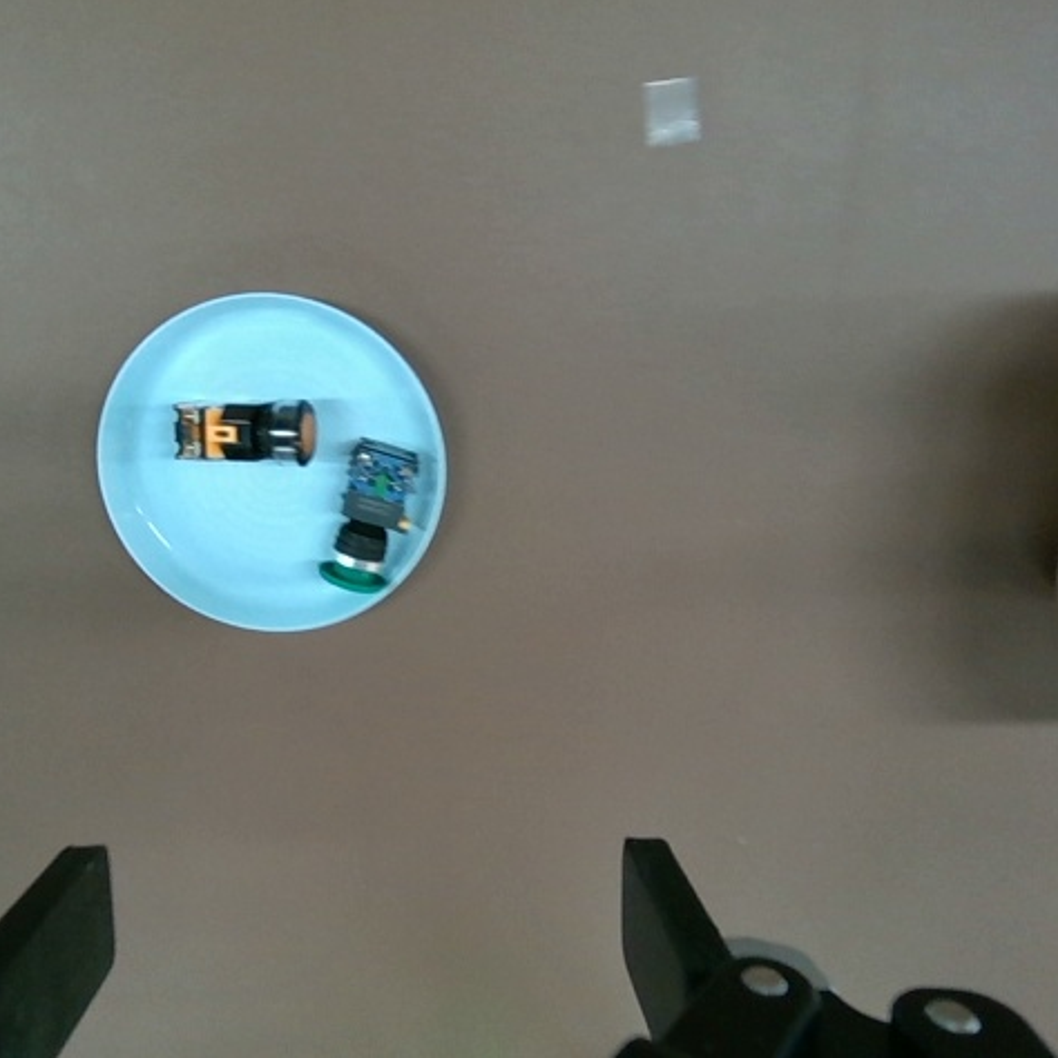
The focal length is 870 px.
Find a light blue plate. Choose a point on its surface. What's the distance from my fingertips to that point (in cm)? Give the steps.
Where the fingertips would meet: at (372, 859), depth ≈ 16.4 cm
Light blue plate: at (233, 539), depth ≈ 49.1 cm
Forward = object depth - fingertip depth = 49.1 - 16.4 = 32.7 cm
Right of the fingertips ≈ -9.9 cm
Down from the fingertips ≈ -5.8 cm
Total distance = √(forward² + right² + down²) = √(32.7² + (-9.9)² + (-5.8)²) = 34.7 cm
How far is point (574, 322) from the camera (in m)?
0.460
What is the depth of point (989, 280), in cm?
45.2
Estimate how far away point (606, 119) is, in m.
0.430
